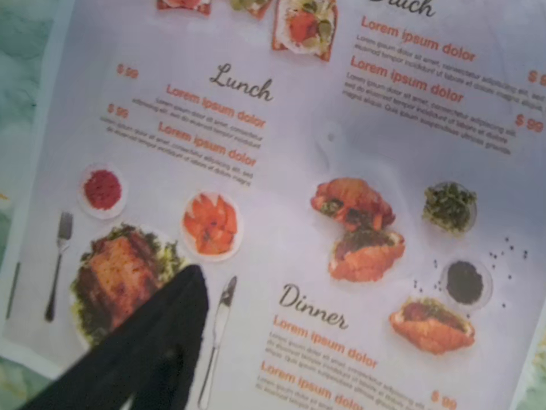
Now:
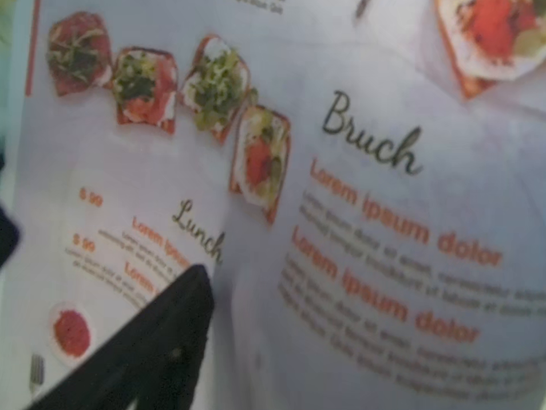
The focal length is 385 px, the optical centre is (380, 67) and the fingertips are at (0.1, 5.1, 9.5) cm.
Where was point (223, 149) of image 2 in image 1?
[262, 22]
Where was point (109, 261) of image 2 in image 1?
[142, 124]
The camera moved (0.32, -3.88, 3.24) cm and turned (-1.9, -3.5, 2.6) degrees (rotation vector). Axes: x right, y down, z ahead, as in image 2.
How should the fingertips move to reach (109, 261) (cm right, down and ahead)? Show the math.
Same point in image 1: (142, 124)
Lens distortion: small
Corrected for the turn = (142, 124) rotated by (1.9, 3.5, -2.6) degrees = (177, 119)
Shift in y = 119 - 261 = -142 px
Pixels from centre = 119 - 67 = 52 px
Depth = (focal length * move down - pixels from centre * move ahead) / shift = (385 * (-3.88) - 52 * 3.24) / (-142) = (-1493.8 - 168.48) / (-142) = -1662.28 / (-142) = 11.7 cm
Right of the camera: about -8.3 cm
Down from the camera: about 5.5 cm
Offset = (right, down, depth) - fingertips = (-8.3, 5.5, 11.7) - (0.1, 5.1, 9.5) = (-8.4, 0.4, 2.2) cm
Between the fingers? no
